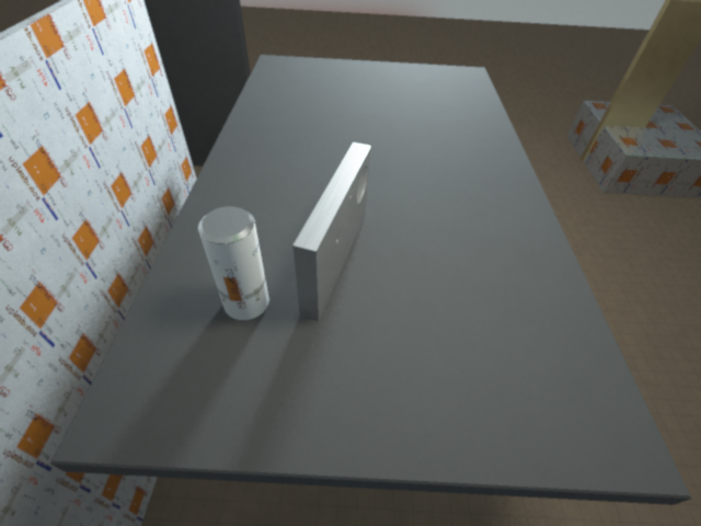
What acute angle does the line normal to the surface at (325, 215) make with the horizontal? 90 deg.
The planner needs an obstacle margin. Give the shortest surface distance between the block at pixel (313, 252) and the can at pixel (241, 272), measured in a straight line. 4.1 centimetres.
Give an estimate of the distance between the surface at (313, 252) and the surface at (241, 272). 8.0 centimetres.
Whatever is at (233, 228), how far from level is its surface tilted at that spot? 1 deg.
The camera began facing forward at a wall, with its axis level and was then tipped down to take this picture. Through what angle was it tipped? 47 deg.
